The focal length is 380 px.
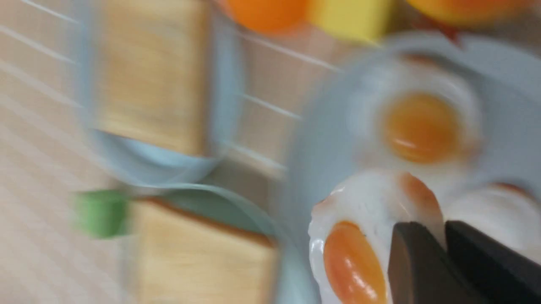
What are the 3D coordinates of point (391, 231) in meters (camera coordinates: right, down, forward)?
(0.038, 0.025, 0.130)

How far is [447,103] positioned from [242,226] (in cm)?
16.6

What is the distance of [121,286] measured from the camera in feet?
1.26

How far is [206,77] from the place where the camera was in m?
0.28

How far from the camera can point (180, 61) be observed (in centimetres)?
28.4

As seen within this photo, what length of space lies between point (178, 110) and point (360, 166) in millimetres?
142

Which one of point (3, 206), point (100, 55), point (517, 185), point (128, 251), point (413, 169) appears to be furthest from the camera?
point (3, 206)

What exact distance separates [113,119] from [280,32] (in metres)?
0.17

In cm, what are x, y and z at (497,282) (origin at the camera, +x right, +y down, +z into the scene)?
(4.7, 2.7, 8.3)

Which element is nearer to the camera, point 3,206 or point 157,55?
point 157,55

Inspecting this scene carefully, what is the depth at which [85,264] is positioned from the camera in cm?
40.9

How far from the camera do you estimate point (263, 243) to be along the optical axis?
270 millimetres

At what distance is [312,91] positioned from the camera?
0.803ft

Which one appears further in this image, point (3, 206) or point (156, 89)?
point (3, 206)

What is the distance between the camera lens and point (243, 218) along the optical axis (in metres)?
0.29

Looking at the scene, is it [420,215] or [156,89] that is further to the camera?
[156,89]

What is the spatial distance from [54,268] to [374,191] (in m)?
0.43

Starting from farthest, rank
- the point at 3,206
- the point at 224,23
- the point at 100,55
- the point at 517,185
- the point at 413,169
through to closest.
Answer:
the point at 3,206
the point at 100,55
the point at 224,23
the point at 413,169
the point at 517,185

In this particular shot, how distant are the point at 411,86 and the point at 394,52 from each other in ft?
0.07

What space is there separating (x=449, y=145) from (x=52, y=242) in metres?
0.43

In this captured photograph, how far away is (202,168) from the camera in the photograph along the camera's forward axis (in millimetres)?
298

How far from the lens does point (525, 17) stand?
0.19 meters

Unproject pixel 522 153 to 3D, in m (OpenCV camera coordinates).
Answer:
(0.127, -0.003, 0.201)
